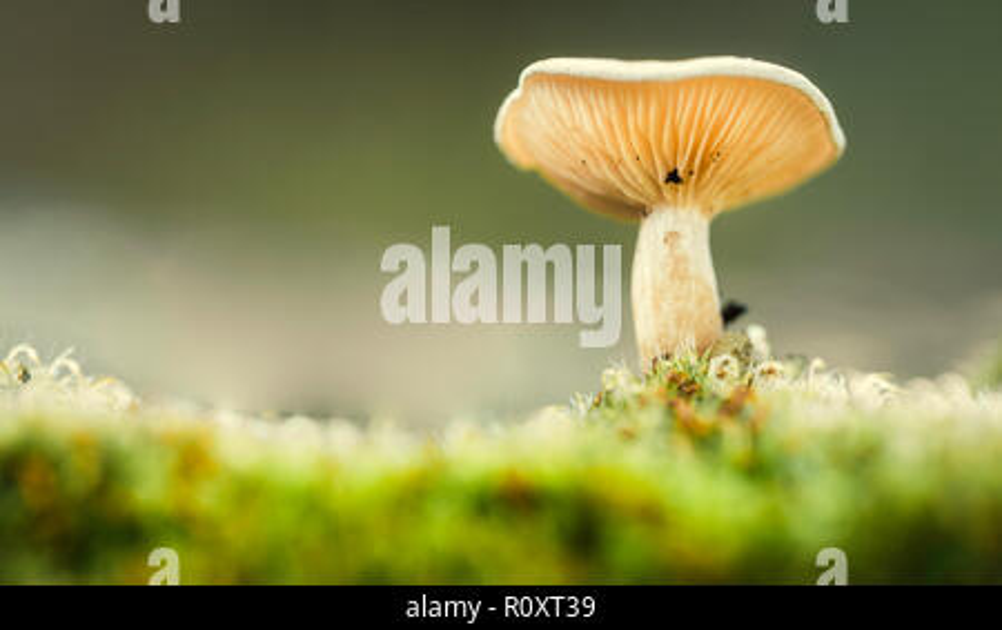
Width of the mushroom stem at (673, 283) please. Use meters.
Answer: About 0.010 m.
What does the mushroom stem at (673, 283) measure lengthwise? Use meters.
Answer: About 0.018 m.
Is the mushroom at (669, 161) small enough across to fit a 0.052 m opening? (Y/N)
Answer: Y.
